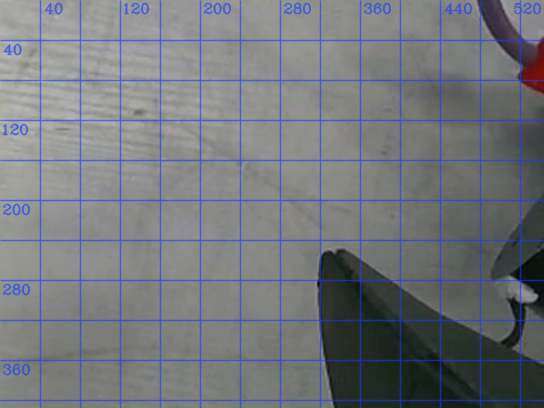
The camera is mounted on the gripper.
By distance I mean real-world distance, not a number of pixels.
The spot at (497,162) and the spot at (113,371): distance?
Straight line: 184 millimeters.
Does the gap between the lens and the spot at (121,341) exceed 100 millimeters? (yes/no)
Yes
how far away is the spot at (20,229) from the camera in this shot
291 millimeters.
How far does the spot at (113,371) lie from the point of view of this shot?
Approximately 302 millimeters.
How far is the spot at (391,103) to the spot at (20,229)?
roughly 160 millimeters
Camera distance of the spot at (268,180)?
The camera is 318 millimeters from the spot at (268,180).
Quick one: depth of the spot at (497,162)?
Close to 345 millimeters.
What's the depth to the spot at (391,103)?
The spot at (391,103) sits about 331 millimeters away.
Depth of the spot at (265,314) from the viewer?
Roughly 319 millimeters.
